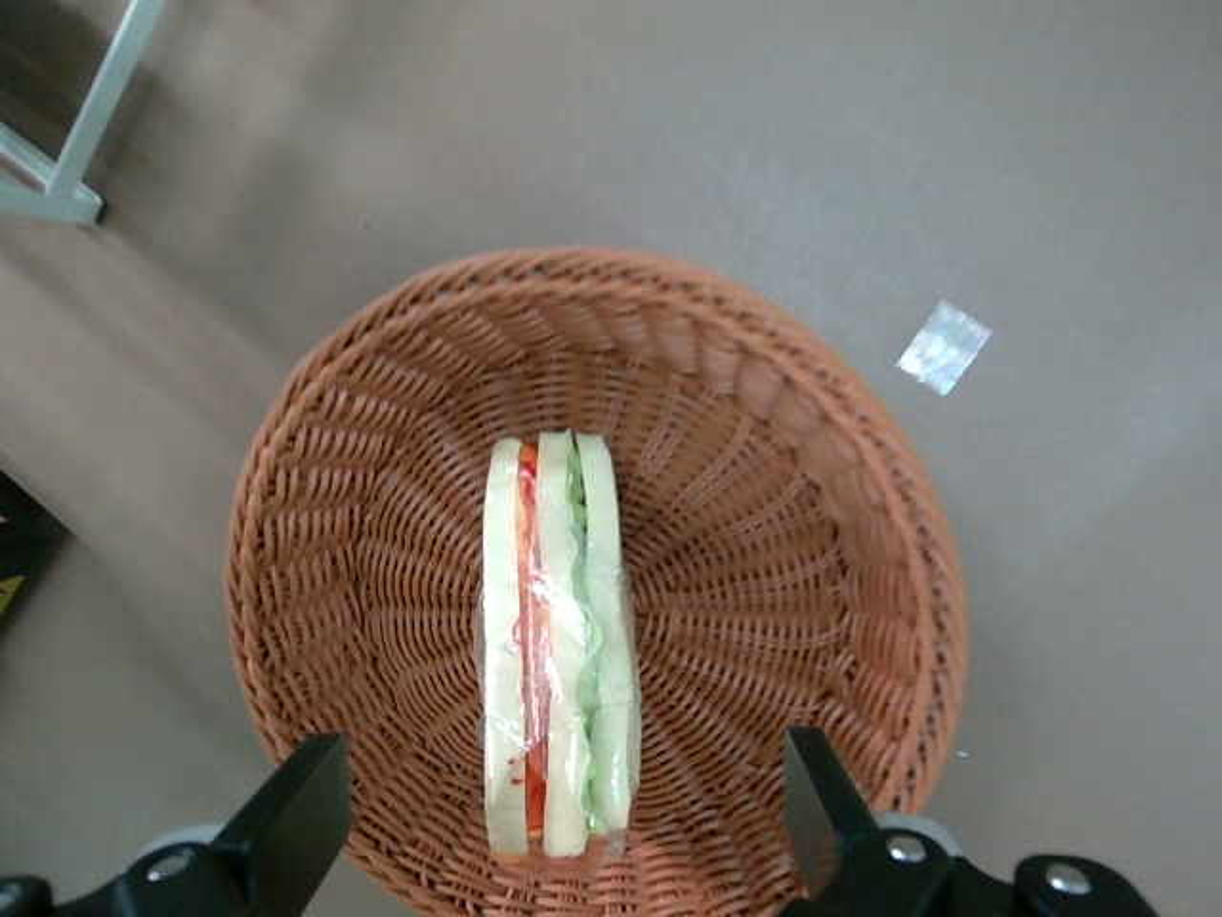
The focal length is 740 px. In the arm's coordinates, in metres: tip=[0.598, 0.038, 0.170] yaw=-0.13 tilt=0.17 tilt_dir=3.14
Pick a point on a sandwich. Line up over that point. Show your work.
Sandwich: at (554, 652)
Spot straight below the gripper: (651, 520)
Offset right in the image ≈ -0.022 m
Offset up in the image ≈ -0.025 m
Image right, in the arm's axes = (cos(yaw), sin(yaw)) = (cos(-0.13), sin(-0.13)) = (0.992, -0.130)
Image up, in the arm's axes = (-sin(yaw), cos(yaw)) = (0.130, 0.992)
Move = offset right × image right + offset up × image up = -0.022 × (0.992, -0.130) + (-0.025) × (0.130, 0.992) = (-0.025, -0.022) m
New position = tip + move = (0.598, 0.038) + (-0.025, -0.022) = (0.573, 0.016) m
Length of the move = √((-0.025)² + (-0.022)²) = 0.033 m
Lined up already (within 0.02 m)? 0.033 ≥ 0.02, so no
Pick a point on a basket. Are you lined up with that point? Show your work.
Basket: at (802, 556)
Spot straight below the gripper: (651, 520)
Offset right in the image ≈ 0.064 m
Offset up in the image ≈ -0.014 m
Image right, in the arm's axes = (cos(yaw), sin(yaw)) = (cos(-0.13), sin(-0.13)) = (0.992, -0.130)
Image up, in the arm's axes = (-sin(yaw), cos(yaw)) = (0.130, 0.992)
Move = offset right × image right + offset up × image up = 0.064 × (0.992, -0.130) + (-0.014) × (0.130, 0.992) = (0.062, -0.022) m
New position = tip + move = (0.598, 0.038) + (0.062, -0.022) = (0.660, 0.016) m
Length of the move = √(0.062² + (-0.022)²) = 0.066 m
Lined up (within 0.02 m)? 0.066 ≥ 0.02, so no
